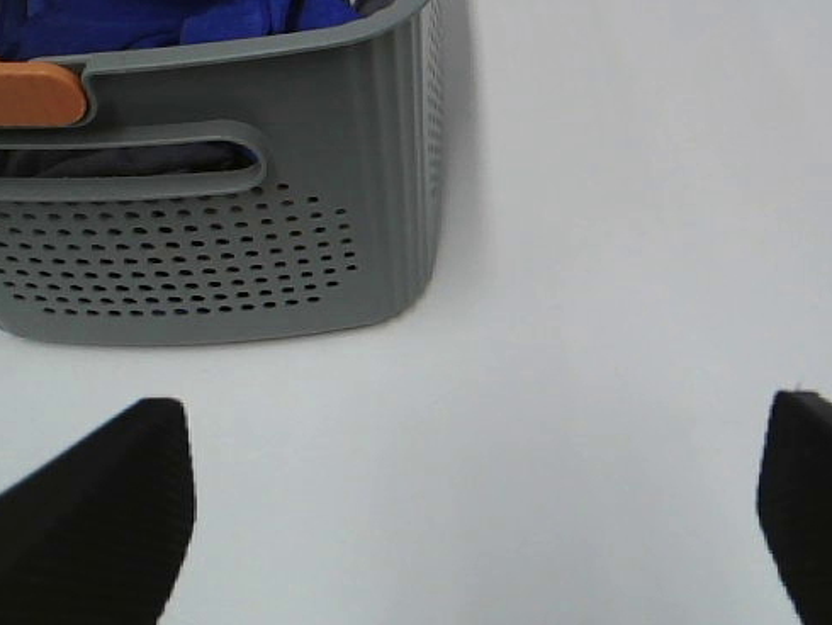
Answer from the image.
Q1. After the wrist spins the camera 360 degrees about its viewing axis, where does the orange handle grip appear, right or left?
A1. left

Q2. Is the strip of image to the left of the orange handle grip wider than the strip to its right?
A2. no

